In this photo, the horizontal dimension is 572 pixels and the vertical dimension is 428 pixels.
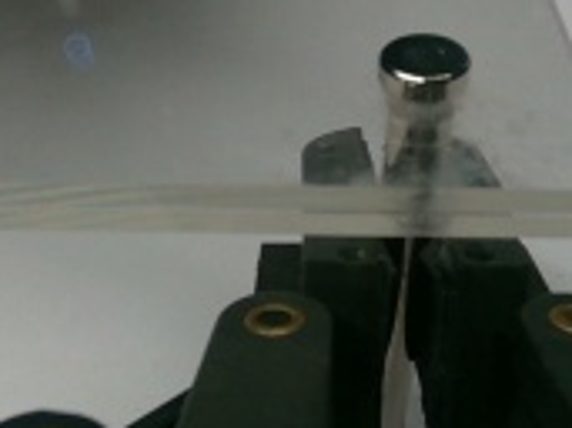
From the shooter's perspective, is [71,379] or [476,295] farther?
[71,379]

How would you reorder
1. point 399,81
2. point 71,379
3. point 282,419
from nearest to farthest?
1. point 282,419
2. point 399,81
3. point 71,379

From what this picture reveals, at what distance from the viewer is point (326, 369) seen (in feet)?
0.213

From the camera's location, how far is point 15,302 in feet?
0.436

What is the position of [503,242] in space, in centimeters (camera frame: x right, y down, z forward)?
(2.4, 0.3, 7.9)

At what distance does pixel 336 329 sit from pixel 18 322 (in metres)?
0.074

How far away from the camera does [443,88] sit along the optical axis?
8.2 centimetres

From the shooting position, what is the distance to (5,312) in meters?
0.132

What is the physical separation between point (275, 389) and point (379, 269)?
0.77 inches

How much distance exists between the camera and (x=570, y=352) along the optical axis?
6.5 cm

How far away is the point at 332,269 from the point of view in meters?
0.077

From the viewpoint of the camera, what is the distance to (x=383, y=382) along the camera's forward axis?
0.079 meters

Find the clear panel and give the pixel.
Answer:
(31, 95)

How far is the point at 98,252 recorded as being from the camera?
0.138 m

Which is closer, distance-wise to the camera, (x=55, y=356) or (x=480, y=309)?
(x=480, y=309)

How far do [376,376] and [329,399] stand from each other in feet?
0.058

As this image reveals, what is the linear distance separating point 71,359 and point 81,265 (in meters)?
0.018

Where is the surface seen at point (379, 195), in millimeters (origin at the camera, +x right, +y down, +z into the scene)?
(10, -2, 80)
